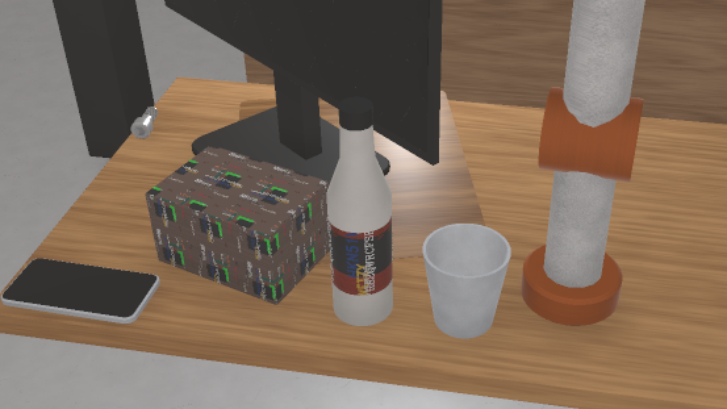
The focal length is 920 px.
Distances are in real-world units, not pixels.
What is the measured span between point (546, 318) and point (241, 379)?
3.445ft

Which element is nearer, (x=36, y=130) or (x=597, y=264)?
(x=597, y=264)

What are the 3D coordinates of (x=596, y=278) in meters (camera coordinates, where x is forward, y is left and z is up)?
(0.888, -0.228, -0.072)

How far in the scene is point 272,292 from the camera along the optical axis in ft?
3.028

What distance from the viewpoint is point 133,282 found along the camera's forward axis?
3.139 feet

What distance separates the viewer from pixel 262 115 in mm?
1227

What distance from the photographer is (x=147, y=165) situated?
3.785 feet

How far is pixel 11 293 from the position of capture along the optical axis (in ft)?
3.110

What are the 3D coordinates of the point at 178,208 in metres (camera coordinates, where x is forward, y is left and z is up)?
(0.930, 0.185, -0.004)

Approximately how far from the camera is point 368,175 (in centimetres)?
81.7

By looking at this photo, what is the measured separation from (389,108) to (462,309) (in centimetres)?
22.1

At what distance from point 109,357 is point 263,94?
844 mm

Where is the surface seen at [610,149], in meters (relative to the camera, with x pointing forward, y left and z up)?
(0.780, -0.213, 0.048)

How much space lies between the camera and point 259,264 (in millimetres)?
910

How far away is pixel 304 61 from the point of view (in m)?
1.026

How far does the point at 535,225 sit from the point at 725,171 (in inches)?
10.62

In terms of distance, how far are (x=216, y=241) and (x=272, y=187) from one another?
0.261 ft

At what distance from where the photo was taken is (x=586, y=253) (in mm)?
861

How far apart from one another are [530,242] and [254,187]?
307mm
